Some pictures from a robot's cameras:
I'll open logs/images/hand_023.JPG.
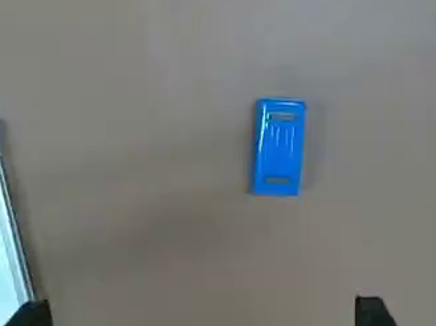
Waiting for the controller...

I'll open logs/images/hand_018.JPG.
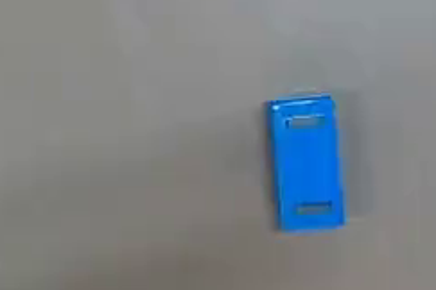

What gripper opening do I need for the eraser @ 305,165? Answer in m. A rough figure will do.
It measures about 0.06 meters.

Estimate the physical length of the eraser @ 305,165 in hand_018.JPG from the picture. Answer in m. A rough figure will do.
About 0.11 meters, I think.

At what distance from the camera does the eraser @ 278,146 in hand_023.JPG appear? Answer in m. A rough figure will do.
About 0.57 meters.

